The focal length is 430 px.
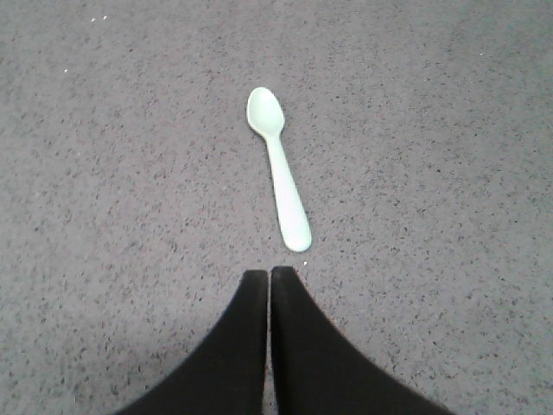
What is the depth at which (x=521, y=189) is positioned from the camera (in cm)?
37.3

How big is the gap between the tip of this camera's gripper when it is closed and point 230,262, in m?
0.188

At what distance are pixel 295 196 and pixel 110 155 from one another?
0.152 metres

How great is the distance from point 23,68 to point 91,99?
7.3cm

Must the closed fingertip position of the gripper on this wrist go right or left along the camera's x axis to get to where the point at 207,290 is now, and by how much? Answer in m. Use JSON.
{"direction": "left", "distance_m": 0.041}

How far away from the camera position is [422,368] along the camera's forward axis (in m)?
0.279

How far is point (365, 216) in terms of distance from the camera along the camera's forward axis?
0.340 m

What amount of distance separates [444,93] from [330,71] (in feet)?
0.382

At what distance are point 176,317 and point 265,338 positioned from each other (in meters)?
0.205

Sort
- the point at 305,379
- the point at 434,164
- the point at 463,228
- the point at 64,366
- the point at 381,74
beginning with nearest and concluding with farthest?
the point at 305,379
the point at 64,366
the point at 463,228
the point at 434,164
the point at 381,74

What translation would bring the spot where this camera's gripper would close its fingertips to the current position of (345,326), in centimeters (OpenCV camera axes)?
(5.2, 6.2, 16.9)

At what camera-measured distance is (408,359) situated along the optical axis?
0.924 ft

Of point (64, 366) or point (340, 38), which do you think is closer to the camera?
point (64, 366)

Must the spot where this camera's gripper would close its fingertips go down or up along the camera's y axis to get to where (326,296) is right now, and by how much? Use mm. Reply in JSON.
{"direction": "down", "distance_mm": 44}

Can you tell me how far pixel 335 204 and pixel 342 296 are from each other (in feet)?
0.249

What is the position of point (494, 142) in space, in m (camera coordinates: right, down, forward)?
(0.212, -0.044, 0.402)

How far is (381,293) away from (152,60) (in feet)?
0.966

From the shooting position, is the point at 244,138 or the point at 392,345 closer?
the point at 392,345

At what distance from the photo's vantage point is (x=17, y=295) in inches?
10.90

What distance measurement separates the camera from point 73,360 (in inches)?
10.19

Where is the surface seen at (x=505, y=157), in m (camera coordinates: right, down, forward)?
(0.216, -0.029, 0.392)

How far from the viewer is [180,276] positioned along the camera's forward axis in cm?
29.5

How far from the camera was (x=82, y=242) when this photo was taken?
30.2 centimetres

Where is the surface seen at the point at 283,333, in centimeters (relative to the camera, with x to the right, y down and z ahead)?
(0.3, 2.9, 8.7)

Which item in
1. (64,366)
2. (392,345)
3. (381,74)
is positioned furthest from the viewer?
(381,74)

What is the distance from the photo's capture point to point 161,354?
10.47 inches
